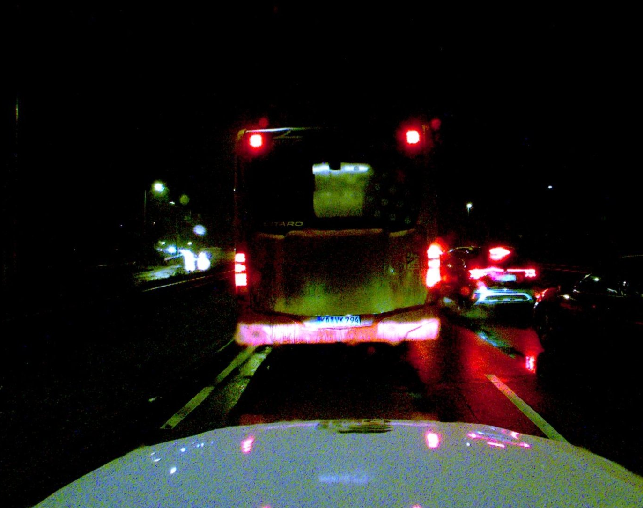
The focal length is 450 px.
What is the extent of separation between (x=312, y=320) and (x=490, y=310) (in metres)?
5.80

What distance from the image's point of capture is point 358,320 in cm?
550

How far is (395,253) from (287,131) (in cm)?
196

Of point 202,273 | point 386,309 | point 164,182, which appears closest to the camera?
point 386,309

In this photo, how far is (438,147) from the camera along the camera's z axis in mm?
5494

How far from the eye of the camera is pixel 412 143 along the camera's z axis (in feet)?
17.7

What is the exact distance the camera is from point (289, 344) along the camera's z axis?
18.2 feet

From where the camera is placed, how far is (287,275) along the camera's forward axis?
218 inches

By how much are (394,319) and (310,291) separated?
1.06 m

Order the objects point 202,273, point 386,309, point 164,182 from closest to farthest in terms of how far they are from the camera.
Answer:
point 386,309
point 202,273
point 164,182

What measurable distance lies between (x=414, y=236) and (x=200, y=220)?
59.9 m

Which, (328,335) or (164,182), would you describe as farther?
(164,182)

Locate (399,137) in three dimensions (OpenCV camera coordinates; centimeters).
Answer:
(95, -140, 547)

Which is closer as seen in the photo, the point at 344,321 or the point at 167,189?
the point at 344,321

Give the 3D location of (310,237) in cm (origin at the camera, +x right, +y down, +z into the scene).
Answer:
(-13, -19, 551)

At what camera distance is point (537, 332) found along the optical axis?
680 cm

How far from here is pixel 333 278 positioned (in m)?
5.48

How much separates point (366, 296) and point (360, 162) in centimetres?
160

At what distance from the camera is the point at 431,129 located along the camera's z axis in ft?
18.2

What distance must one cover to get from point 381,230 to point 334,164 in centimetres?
98

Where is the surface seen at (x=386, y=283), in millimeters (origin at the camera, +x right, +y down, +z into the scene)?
(793, 348, 5478)

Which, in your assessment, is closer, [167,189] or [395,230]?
[395,230]

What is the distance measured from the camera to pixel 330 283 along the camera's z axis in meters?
5.50
